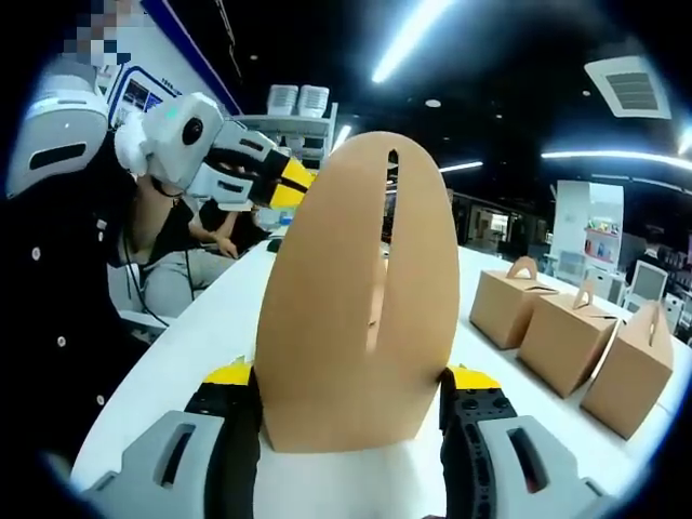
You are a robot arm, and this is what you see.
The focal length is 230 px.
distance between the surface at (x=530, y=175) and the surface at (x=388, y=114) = 3.5m
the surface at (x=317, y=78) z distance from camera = 2.3m
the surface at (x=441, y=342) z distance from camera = 0.1m
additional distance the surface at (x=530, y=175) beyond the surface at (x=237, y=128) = 3.5m
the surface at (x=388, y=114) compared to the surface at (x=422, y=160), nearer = The surface at (x=422, y=160)
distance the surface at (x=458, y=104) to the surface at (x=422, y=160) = 3.5m
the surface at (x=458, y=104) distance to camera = 2.4m
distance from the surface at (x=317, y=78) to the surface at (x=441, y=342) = 3.4m
